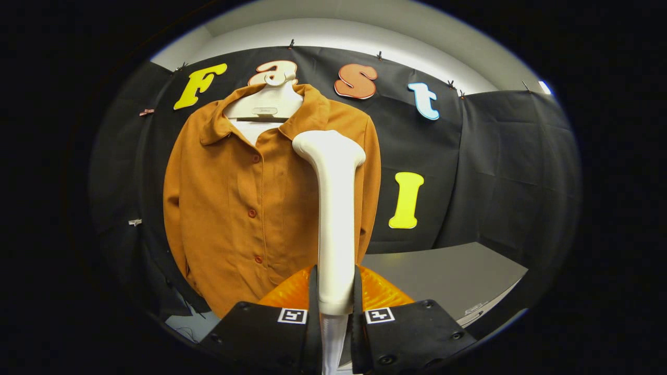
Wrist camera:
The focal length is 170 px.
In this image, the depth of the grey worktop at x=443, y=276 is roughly 31 cm.
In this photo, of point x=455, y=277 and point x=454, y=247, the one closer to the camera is point x=455, y=277.
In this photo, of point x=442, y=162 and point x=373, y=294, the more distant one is point x=442, y=162.
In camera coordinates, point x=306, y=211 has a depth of 26 cm.
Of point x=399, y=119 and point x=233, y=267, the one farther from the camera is point x=399, y=119.
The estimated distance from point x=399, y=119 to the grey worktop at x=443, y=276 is 76 cm.
